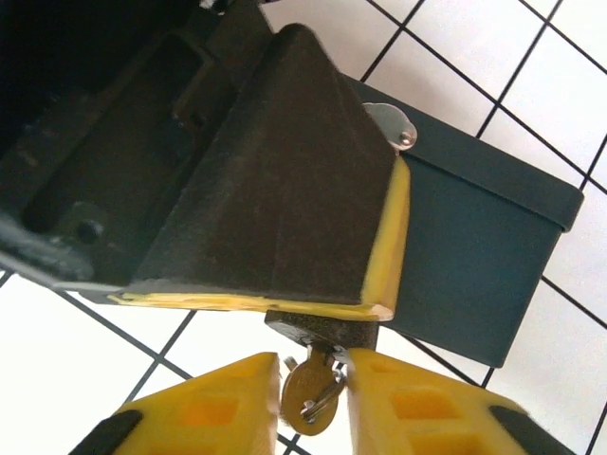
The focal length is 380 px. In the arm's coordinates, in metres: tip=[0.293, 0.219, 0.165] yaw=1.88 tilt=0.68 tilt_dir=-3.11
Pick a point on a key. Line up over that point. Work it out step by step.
Key: at (305, 391)
Going straight down, the gripper lands at: (311, 369)
Gap right in the image ~ -0.002 m
Gap up in the image ~ -0.004 m
Image right, in the arm's axes = (cos(yaw), sin(yaw)) = (cos(1.88), sin(1.88)) = (-0.304, 0.953)
Image up, in the arm's axes = (-sin(yaw), cos(yaw)) = (-0.953, -0.304)
Move = gap right * image right + gap up * image up = -0.002 * (-0.304, 0.953) + (-0.004) * (-0.953, -0.304) = (0.004, -0.001) m
Goal = tip + move = (0.293, 0.219) + (0.004, -0.001) = (0.297, 0.218) m
Distance to move = sqrt(0.004**2 + (-0.001)**2) = 0.004 m
Lined up to begin with (within 0.02 m)? 0.004 < 0.02, so yes
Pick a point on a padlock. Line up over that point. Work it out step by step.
Padlock: at (321, 332)
Going straight down, the gripper lands at: (311, 369)
Gap right in the image ~ 0.001 m
Gap up in the image ~ 0.009 m
Image right, in the arm's axes = (cos(yaw), sin(yaw)) = (cos(1.88), sin(1.88)) = (-0.304, 0.953)
Image up, in the arm's axes = (-sin(yaw), cos(yaw)) = (-0.953, -0.304)
Move = gap right * image right + gap up * image up = 0.001 * (-0.304, 0.953) + 0.009 * (-0.953, -0.304) = (-0.009, -0.002) m
Goal = tip + move = (0.293, 0.219) + (-0.009, -0.002) = (0.284, 0.217) m
Distance to move = sqrt((-0.009)**2 + (-0.002)**2) = 0.009 m
Lined up to begin with (within 0.02 m)? 0.009 < 0.02, so yes
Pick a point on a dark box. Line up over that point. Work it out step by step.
Dark box: at (474, 256)
Going straight down, the gripper lands at: (311, 369)
Gap right in the image ~ 0.067 m
Gap up in the image ~ 0.031 m
Image right, in the arm's axes = (cos(yaw), sin(yaw)) = (cos(1.88), sin(1.88)) = (-0.304, 0.953)
Image up, in the arm's axes = (-sin(yaw), cos(yaw)) = (-0.953, -0.304)
Move = gap right * image right + gap up * image up = 0.067 * (-0.304, 0.953) + 0.031 * (-0.953, -0.304) = (-0.050, 0.054) m
Goal = tip + move = (0.293, 0.219) + (-0.050, 0.054) = (0.243, 0.273) m
Distance to move = sqrt((-0.050)**2 + 0.054**2) = 0.074 m
Lined up to begin with (within 0.02 m)? 0.074 >= 0.02, so no
